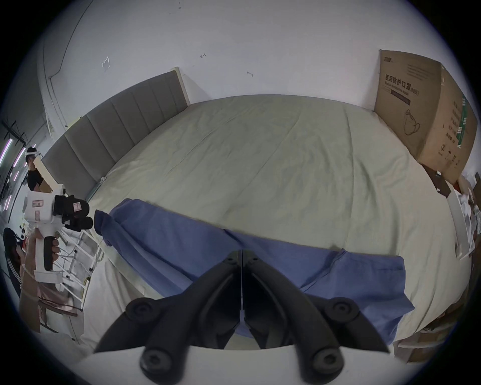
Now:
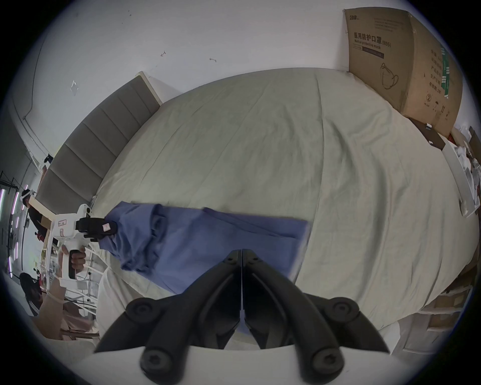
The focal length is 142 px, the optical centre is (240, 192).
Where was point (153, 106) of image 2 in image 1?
[181, 104]
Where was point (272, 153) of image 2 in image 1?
[309, 181]
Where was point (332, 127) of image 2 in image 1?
[361, 166]
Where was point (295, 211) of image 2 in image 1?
[328, 240]
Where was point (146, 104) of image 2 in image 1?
[175, 101]
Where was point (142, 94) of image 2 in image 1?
[174, 89]
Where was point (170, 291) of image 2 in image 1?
hidden
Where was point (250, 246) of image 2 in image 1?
[285, 266]
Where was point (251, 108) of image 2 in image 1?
[288, 132]
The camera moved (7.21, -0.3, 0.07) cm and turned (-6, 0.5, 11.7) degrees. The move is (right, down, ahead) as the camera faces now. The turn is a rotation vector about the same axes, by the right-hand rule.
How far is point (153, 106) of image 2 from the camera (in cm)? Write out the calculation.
Same point in image 1: (181, 104)
Lens distortion: too large to triangulate
Depth ≈ 89.1 cm
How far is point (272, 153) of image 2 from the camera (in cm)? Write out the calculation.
Same point in image 1: (309, 181)
Lens distortion: too large to triangulate
Depth ≈ 28.5 cm
